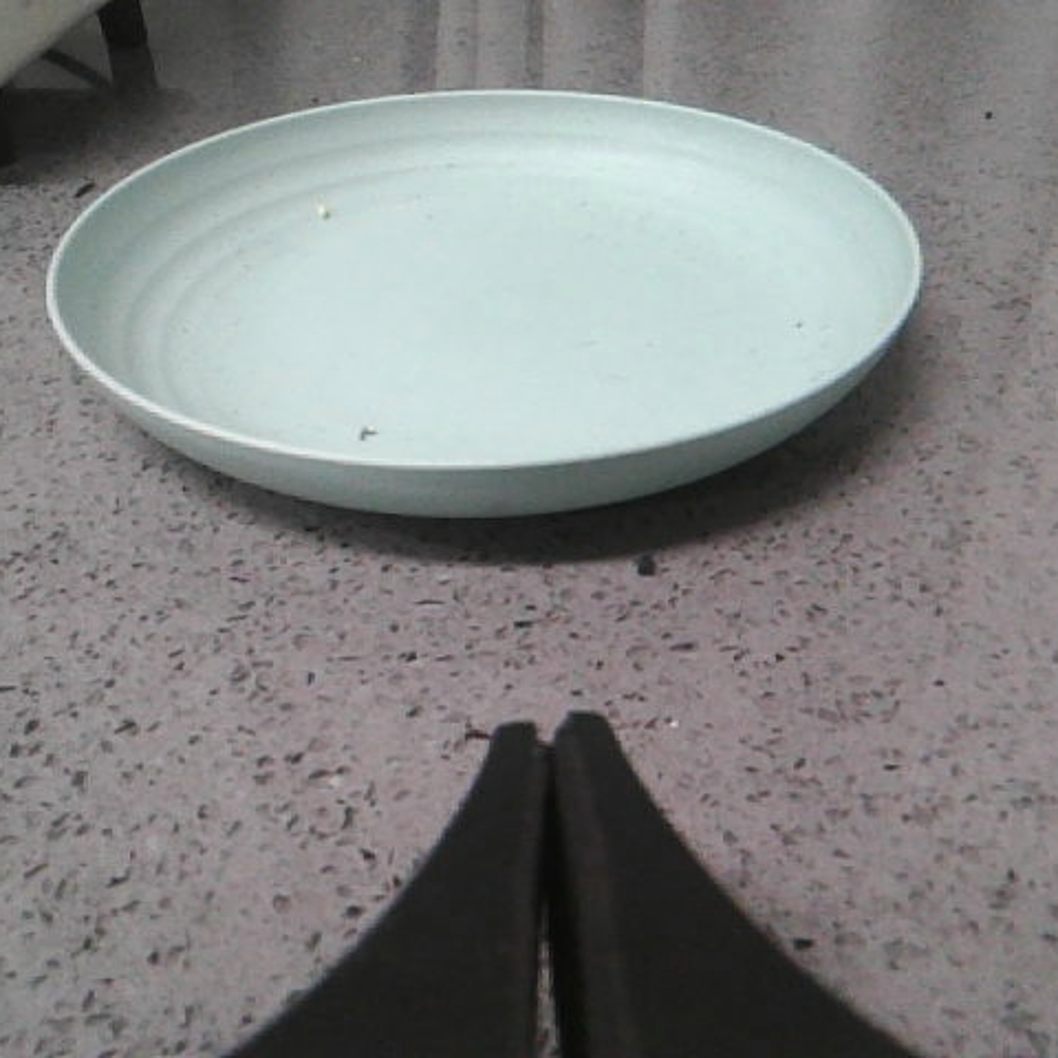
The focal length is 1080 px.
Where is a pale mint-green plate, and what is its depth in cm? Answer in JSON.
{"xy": [450, 303], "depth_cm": 28.1}
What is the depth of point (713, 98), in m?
0.420
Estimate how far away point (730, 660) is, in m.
0.186
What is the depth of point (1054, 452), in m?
0.233
